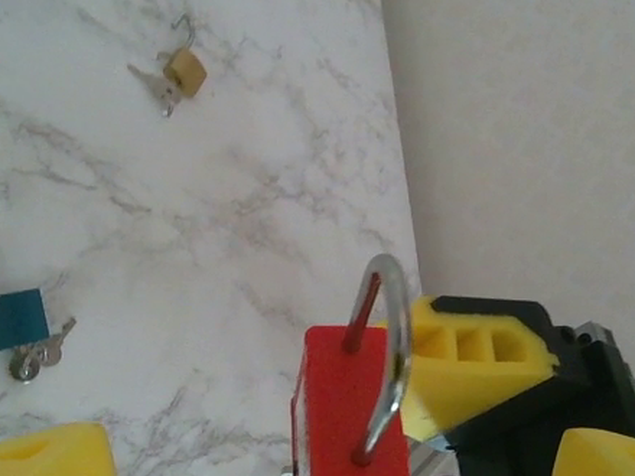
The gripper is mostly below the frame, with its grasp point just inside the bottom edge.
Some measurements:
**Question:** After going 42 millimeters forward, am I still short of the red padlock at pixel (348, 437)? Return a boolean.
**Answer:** false

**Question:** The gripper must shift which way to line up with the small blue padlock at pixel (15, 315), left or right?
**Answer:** The small blue padlock at pixel (15, 315)? left.

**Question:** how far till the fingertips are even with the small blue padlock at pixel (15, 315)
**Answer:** It's 138 millimeters.

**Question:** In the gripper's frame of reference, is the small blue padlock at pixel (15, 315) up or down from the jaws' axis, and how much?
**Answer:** The gripper should go 63 millimeters down.

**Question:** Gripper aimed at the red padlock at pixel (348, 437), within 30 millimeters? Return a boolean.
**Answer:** true

